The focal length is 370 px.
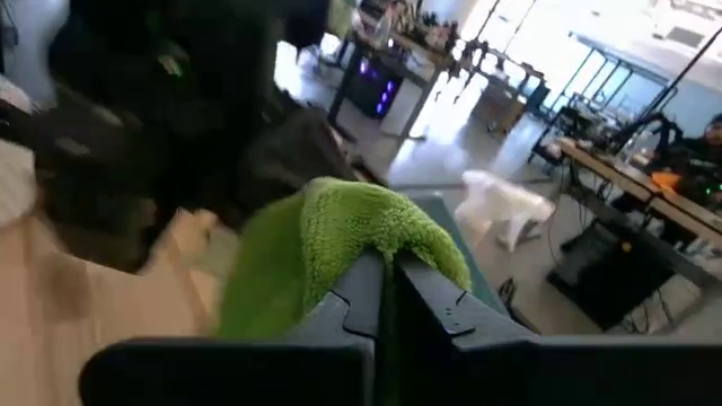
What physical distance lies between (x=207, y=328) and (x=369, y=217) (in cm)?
34.0

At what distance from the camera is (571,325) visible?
215.5cm

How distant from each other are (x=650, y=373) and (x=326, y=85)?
3983mm

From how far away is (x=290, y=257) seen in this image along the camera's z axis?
102mm

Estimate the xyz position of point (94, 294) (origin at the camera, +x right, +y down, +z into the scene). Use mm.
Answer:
(-258, 91, 352)

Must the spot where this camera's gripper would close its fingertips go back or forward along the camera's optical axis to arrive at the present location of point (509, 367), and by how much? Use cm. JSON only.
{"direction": "back", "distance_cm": 7.0}

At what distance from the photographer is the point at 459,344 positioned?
2.18 inches

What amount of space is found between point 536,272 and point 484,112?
270.9 centimetres

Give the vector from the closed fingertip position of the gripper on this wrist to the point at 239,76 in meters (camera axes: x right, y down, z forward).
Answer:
(-0.059, -0.069, 0.039)

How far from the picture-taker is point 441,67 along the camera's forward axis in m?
2.92

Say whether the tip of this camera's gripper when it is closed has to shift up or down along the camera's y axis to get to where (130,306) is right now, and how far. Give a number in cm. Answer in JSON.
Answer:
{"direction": "down", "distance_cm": 8.5}

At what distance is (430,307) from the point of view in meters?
0.07

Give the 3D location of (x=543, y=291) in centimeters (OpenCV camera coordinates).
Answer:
(118.2, 58.2, 234.1)

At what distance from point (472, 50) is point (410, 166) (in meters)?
1.18

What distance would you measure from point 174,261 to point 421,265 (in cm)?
40.7

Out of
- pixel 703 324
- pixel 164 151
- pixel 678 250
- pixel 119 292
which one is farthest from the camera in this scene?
pixel 703 324

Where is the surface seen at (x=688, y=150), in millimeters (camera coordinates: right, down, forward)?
(1952, -299, 2145)

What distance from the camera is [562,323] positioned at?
7.020ft

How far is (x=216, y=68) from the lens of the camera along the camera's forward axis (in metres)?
0.15

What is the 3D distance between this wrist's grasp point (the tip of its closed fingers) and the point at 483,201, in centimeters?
22.4

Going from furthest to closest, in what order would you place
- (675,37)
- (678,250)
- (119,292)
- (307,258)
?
(675,37) > (678,250) > (119,292) > (307,258)

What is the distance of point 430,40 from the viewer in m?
2.86

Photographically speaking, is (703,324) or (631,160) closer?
(631,160)

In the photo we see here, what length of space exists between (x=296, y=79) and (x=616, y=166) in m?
2.79

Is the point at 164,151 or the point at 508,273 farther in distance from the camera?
the point at 508,273

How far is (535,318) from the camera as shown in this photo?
206.9 centimetres
